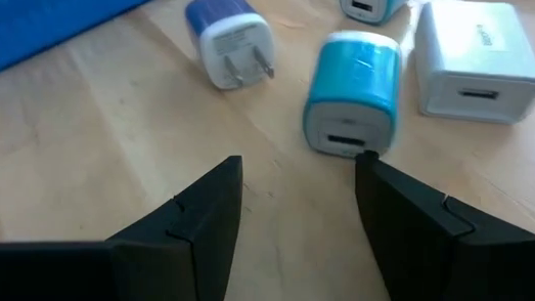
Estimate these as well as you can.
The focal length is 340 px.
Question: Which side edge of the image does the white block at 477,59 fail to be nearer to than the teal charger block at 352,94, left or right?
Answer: left

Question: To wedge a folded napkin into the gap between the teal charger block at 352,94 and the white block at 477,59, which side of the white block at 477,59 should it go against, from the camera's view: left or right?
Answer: left

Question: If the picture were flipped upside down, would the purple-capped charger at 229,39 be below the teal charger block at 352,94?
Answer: yes

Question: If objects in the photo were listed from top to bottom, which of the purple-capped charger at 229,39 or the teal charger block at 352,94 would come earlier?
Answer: the purple-capped charger

